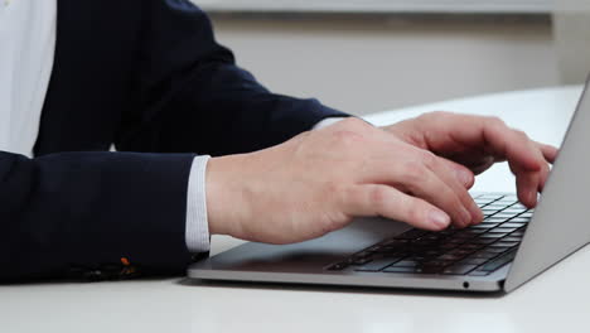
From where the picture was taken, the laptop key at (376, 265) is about 102.9 centimeters away.
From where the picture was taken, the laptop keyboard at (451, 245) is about 107.0 centimeters away.
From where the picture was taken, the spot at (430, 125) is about 124.8 centimeters away.
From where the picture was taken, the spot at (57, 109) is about 151.6 centimeters away.
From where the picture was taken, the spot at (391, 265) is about 102.6 centimeters away.
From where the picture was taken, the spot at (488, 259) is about 102.5 centimeters away.
